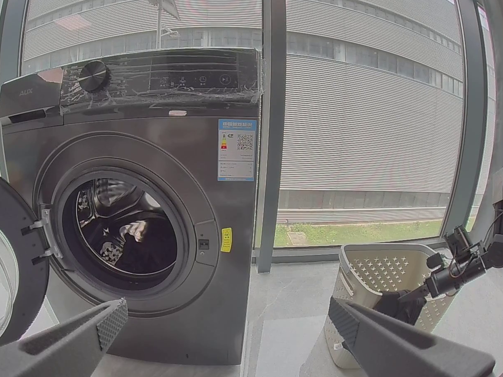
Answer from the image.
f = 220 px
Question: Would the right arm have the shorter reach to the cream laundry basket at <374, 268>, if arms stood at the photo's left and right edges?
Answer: yes

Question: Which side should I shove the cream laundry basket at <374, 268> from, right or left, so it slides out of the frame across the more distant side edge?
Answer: right

